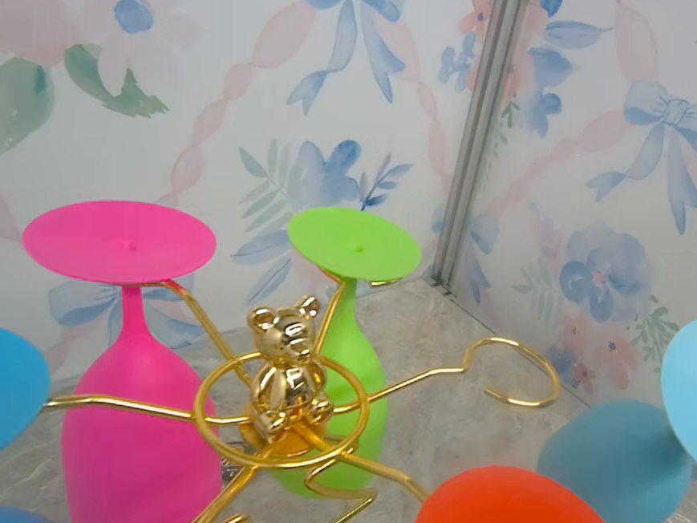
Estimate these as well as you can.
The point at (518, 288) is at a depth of 86.9 centimetres.
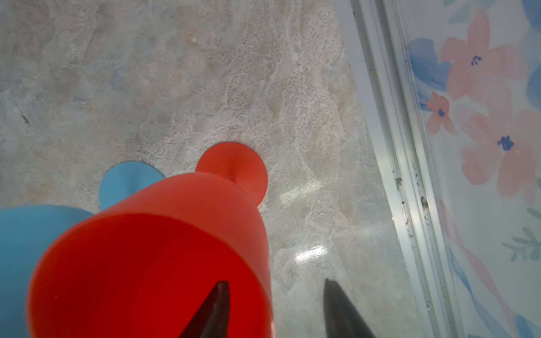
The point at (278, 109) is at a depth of 22.9 centimetres.
